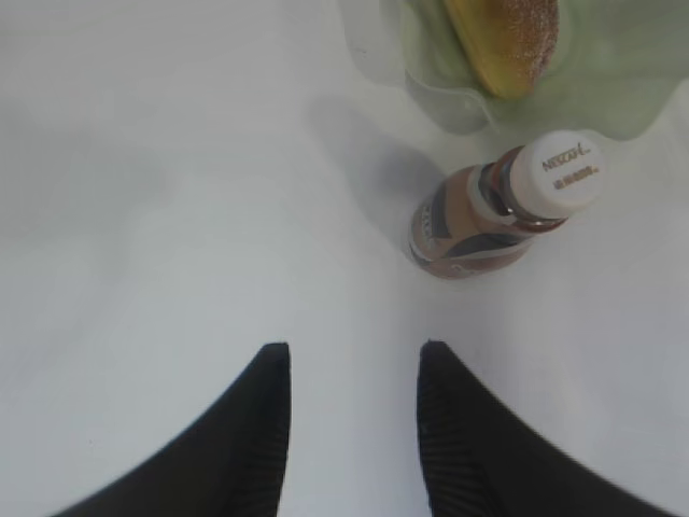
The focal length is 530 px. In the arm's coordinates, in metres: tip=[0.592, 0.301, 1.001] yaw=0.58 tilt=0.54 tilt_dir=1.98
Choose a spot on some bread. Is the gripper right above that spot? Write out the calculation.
Bread: at (508, 37)
Going straight down, the gripper lands at: (313, 344)
Error right in the picture: about 0.113 m
Error up in the picture: about 0.187 m
Picture right, in the arm's axes = (cos(yaw), sin(yaw)) = (cos(0.58), sin(0.58)) = (0.836, 0.548)
Picture up, in the arm's axes = (-sin(yaw), cos(yaw)) = (-0.548, 0.836)
Move = error right * picture right + error up * picture up = 0.113 * (0.836, 0.548) + 0.187 * (-0.548, 0.836) = (-0.008, 0.218) m
Target = tip + move = (0.592, 0.301) + (-0.008, 0.218) = (0.584, 0.519) m
Distance to move = sqrt((-0.008)^2 + 0.218^2) = 0.218 m
Lined up (within 0.02 m)? 0.218 >= 0.02, so no
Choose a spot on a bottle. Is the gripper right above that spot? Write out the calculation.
Bottle: at (487, 212)
Going straight down, the gripper lands at: (313, 344)
Error right in the picture: about 0.073 m
Error up in the picture: about 0.064 m
Picture right, in the arm's axes = (cos(yaw), sin(yaw)) = (cos(0.58), sin(0.58)) = (0.836, 0.548)
Picture up, in the arm's axes = (-sin(yaw), cos(yaw)) = (-0.548, 0.836)
Move = error right * picture right + error up * picture up = 0.073 * (0.836, 0.548) + 0.064 * (-0.548, 0.836) = (0.026, 0.094) m
Target = tip + move = (0.592, 0.301) + (0.026, 0.094) = (0.618, 0.395) m
Distance to move = sqrt(0.026^2 + 0.094^2) = 0.098 m
Lined up (within 0.02 m)? 0.098 >= 0.02, so no
